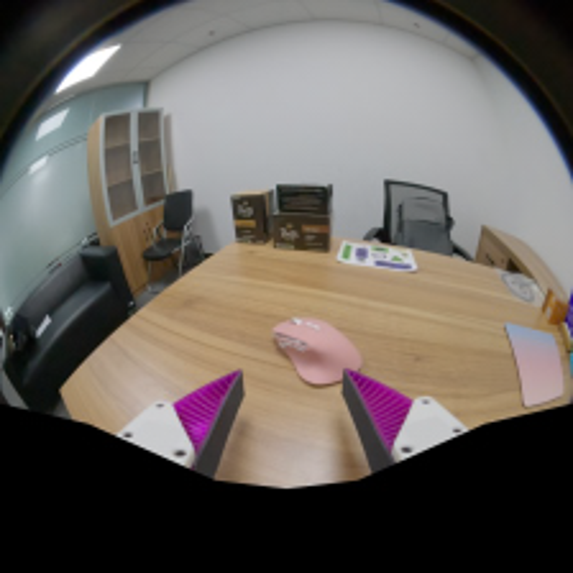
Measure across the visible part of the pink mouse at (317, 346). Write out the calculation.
Actual size ≈ 6.6 cm
Edges: (294, 363), (338, 332)
Apparent size = √((338 − 294)² + (363 − 332)²) = 54 px
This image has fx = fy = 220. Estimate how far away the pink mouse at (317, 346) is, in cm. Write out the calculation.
Distance from the camera = focal length × actual size ÷ apparent size = 220 × 6.6 ÷ 54 = 26.9 cm
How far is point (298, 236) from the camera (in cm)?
55.9
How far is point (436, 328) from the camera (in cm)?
30.1
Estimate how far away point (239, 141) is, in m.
1.65
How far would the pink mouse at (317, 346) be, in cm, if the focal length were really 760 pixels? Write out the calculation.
Distance from the camera = focal length × actual size ÷ apparent size = 760 × 6.6 ÷ 54 = 92.9 cm
